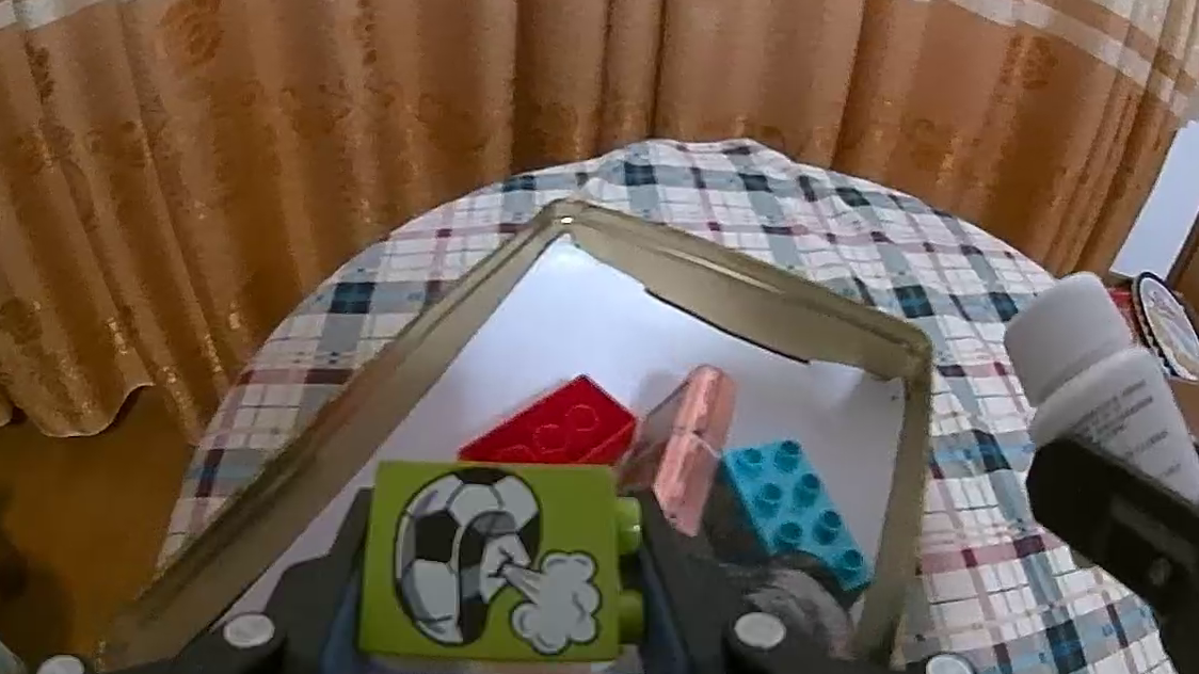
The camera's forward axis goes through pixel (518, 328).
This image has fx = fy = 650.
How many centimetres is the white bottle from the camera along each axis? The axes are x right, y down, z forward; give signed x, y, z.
(11.2, -0.3, 9.4)
